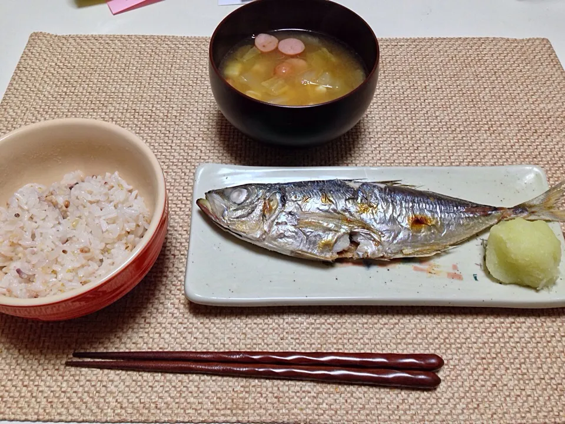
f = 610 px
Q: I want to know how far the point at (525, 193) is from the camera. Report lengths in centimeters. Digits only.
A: 43.1
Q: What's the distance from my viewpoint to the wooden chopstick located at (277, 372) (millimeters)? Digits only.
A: 367
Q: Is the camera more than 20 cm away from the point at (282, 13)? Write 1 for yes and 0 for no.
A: 1
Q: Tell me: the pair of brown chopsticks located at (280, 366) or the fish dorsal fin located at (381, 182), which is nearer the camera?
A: pair of brown chopsticks
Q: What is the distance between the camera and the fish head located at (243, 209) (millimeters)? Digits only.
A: 405
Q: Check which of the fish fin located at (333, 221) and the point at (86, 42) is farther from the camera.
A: point at (86, 42)
